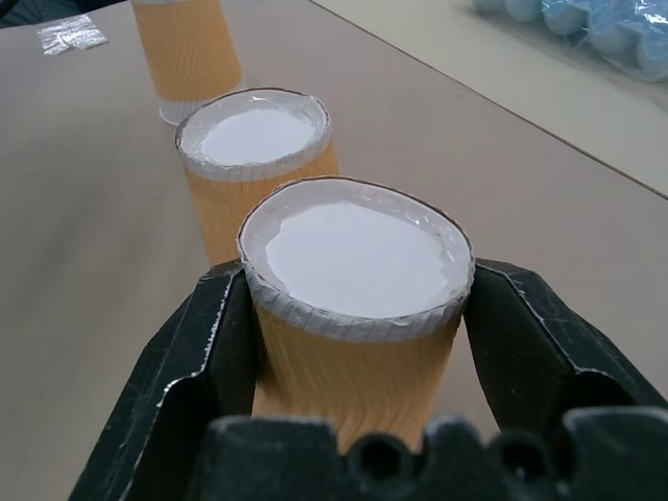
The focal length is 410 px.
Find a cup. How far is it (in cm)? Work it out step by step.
Position in the image: (358, 270)
Endpoints: (248, 282), (451, 347)
Span in the image = √((451 - 248)² + (347 - 282)²) = 213 px
True span ≈ 4.6 cm
Distance from the camera = focal length · true span / span in the image = 410 · 4.6 / 213 = 8.9 cm
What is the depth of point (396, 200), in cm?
11.3
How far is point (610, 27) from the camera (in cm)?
32.3
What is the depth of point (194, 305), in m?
0.072
